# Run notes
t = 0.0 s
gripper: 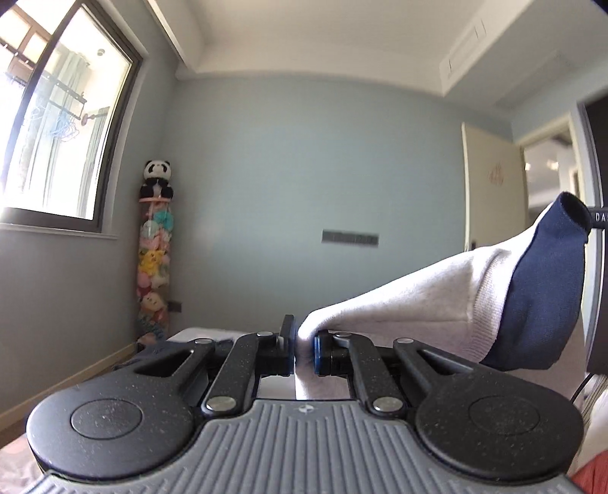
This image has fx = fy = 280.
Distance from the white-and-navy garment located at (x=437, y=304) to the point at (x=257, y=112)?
7.4 feet
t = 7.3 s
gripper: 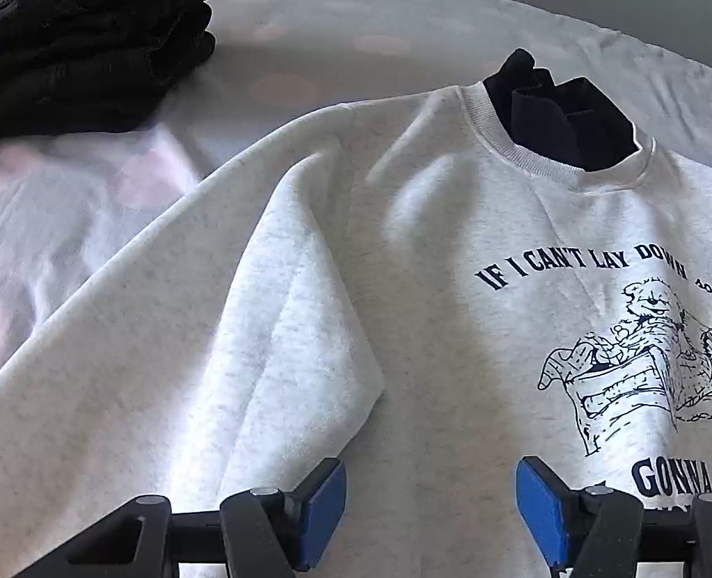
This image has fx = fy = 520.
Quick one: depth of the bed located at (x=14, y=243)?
1.0 feet
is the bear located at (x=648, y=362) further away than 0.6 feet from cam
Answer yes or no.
yes
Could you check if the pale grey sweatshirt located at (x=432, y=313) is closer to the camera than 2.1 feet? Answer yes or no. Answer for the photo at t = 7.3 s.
yes
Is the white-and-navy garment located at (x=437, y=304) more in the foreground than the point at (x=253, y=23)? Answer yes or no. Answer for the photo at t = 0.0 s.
yes
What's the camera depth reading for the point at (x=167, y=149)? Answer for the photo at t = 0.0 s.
6.6 feet
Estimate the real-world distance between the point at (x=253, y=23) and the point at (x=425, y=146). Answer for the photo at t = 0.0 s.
5.8 feet
